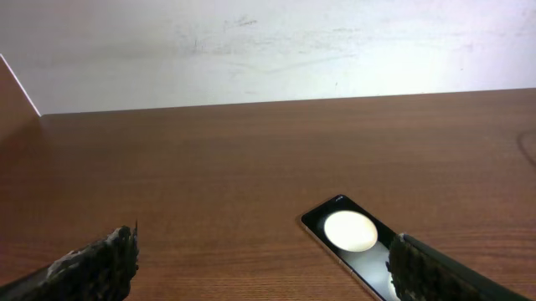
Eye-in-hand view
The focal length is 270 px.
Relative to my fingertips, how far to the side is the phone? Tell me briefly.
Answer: 8.8 cm right or so.
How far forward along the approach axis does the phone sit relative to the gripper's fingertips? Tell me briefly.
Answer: The phone: 14.4 cm.
